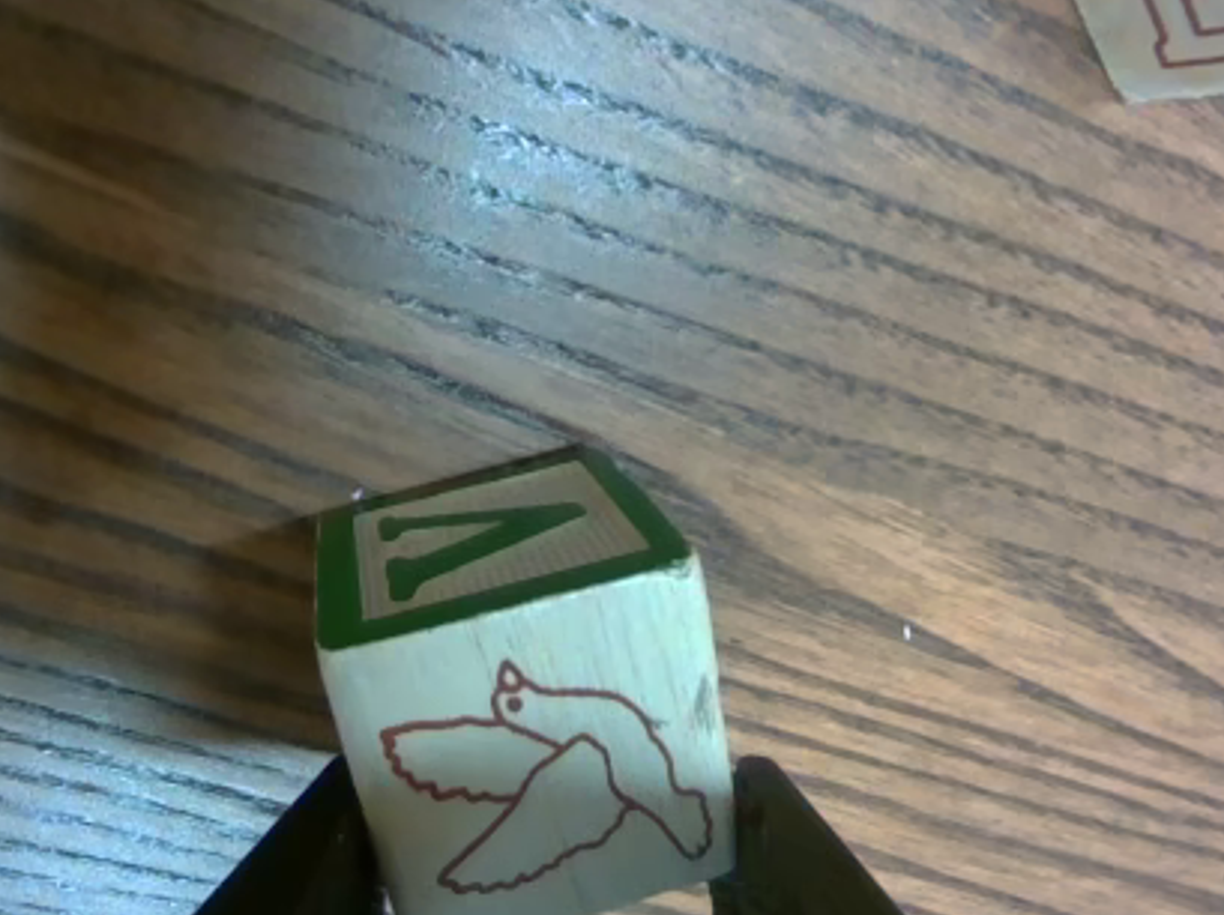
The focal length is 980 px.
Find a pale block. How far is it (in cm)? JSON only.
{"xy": [516, 617], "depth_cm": 7.5}
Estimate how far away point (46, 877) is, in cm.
10.1
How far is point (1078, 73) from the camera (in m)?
0.11
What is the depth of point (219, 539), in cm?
9.6
